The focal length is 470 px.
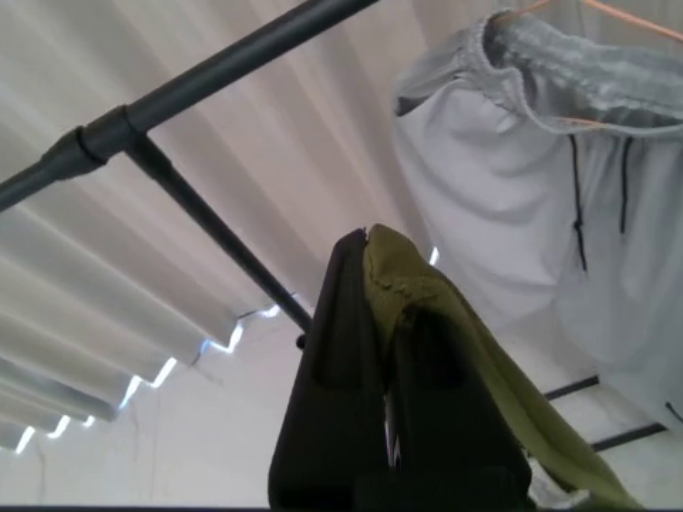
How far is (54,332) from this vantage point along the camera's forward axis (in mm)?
1471

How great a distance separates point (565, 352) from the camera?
122.4 centimetres

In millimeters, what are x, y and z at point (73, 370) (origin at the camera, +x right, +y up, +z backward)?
(-951, -407, -1603)

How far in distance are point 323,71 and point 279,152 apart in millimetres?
243

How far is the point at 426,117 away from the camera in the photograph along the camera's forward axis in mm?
513

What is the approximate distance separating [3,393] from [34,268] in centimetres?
60.6

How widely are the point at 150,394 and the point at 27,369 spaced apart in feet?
1.392

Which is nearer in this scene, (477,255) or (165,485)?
(477,255)

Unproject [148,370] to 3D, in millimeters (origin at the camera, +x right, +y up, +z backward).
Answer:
(-737, -439, -1741)

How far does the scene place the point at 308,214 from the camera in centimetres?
140.8

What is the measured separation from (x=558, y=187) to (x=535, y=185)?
0.034 m

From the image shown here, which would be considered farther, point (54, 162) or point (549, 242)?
point (549, 242)

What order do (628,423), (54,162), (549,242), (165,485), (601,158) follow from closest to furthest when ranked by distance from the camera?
(54,162)
(601,158)
(549,242)
(628,423)
(165,485)

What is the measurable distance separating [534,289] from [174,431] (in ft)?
4.551

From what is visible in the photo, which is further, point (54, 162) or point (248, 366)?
point (248, 366)

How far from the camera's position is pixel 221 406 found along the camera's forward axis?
1583 millimetres

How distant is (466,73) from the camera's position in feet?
1.510

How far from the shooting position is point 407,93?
0.521 metres

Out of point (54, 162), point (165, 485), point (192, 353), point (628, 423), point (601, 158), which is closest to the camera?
point (54, 162)

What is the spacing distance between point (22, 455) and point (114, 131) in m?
2.031

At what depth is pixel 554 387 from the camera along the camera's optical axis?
1182mm

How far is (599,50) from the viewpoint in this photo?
0.395 metres

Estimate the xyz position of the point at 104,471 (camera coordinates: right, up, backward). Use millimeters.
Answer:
(-840, -766, -1601)
